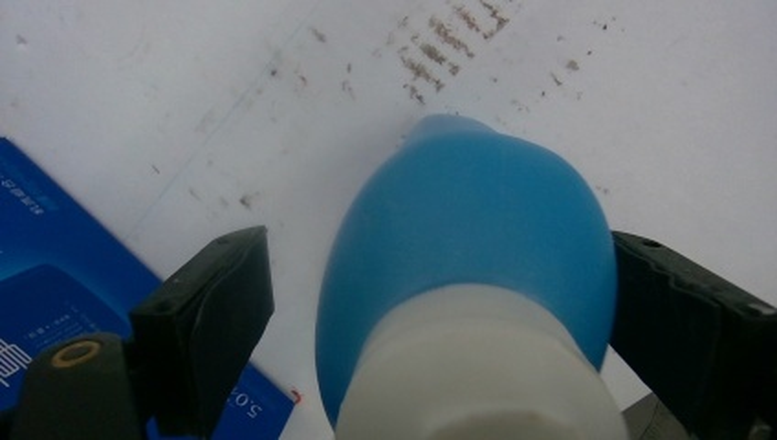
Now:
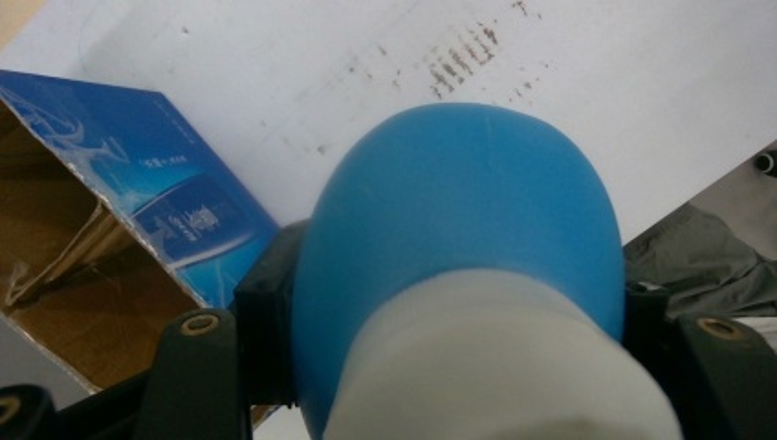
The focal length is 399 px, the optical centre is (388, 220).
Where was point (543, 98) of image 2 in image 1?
[601, 84]
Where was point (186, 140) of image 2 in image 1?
[24, 210]
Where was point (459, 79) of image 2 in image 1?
[450, 68]
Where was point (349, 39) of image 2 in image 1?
[263, 23]
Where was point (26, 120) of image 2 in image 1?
out of view
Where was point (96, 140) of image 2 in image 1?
out of view
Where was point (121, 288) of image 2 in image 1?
out of view
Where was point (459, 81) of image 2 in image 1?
[451, 71]
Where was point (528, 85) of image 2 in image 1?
[573, 64]
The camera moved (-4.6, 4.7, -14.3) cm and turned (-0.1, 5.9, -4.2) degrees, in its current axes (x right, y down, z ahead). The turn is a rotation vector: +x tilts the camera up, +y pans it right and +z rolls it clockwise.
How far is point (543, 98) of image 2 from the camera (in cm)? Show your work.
Same point in image 1: (601, 84)
Lens distortion: small
Without the rotation = (601, 84) rotated by (0.1, -5.9, 4.2) degrees = (560, 104)
Parallax in x = 560 - 543 = 17 px
Pixels from centre = 560 - 388 = 172 px
Depth = (focal length * move right - pixels from centre * move ahead) / parallax = (399 * (-4.6) - 172 * (-14.3)) / 17 = (-1835.4 - (-2459.6)) / 17 = 624.2 / 17 = 36.7 cm
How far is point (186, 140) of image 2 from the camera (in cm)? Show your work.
Same point in image 1: (24, 210)
Lens distortion: small
Without the rotation = (24, 210) rotated by (0.1, -5.9, 4.2) degrees = (-57, 177)
Parallax in x = -57 - 186 = -243 px
Pixels from centre = -57 - 388 = -445 px
Depth = (focal length * move right - pixels from centre * move ahead) / parallax = (399 * (-4.6) - (-445) * (-14.3)) / (-243) = (-1835.4 - 6363.5) / (-243) = -8198.9 / (-243) = 33.7 cm
